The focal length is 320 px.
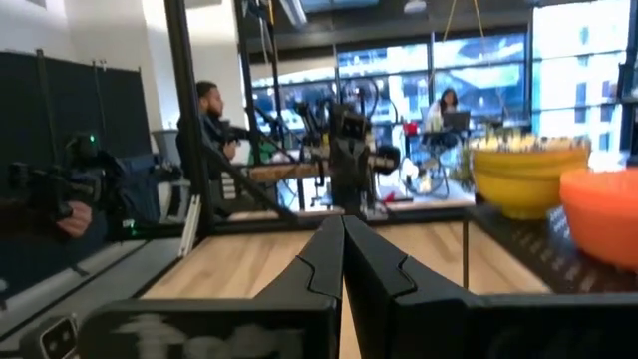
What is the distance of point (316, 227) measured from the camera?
0.780m

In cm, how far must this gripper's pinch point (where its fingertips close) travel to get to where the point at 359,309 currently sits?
3.0

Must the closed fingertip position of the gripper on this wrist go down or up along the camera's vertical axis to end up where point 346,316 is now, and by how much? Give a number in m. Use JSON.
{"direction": "down", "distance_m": 0.167}

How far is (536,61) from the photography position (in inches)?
168.27

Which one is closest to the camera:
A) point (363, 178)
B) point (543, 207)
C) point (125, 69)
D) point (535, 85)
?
point (543, 207)

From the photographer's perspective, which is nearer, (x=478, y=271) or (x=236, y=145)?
(x=478, y=271)

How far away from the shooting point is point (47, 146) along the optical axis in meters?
2.433

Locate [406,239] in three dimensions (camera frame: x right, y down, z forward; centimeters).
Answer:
(18.4, 12.7, 67.1)

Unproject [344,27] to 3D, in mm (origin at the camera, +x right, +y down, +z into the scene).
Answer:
(377, -2089, 4477)

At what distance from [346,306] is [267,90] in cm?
397.6

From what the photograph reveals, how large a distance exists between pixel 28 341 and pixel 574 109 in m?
5.562

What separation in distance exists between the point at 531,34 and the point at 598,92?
1166 millimetres

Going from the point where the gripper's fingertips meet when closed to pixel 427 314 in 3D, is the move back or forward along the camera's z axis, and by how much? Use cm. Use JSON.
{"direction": "back", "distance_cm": 6.3}

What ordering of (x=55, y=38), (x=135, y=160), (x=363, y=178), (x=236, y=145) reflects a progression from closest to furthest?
(x=363, y=178)
(x=135, y=160)
(x=236, y=145)
(x=55, y=38)

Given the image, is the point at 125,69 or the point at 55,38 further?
the point at 55,38

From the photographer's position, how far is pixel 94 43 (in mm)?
3563

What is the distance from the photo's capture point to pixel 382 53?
4.432 meters

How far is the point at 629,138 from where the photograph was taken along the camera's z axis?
12.874 ft

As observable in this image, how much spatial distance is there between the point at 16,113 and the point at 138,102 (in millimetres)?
1157

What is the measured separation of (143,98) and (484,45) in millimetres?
4289

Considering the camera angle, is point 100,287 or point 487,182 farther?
point 100,287

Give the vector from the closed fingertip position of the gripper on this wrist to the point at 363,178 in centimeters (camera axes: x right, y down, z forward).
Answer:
(7.5, -1.9, 49.5)

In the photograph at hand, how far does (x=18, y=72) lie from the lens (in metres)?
2.285

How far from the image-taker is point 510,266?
1.716 feet

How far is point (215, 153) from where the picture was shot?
2.515 feet

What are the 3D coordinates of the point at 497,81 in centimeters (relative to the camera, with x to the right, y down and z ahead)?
(244.2, -131.1, 434.8)

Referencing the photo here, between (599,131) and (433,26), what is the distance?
8.596 feet
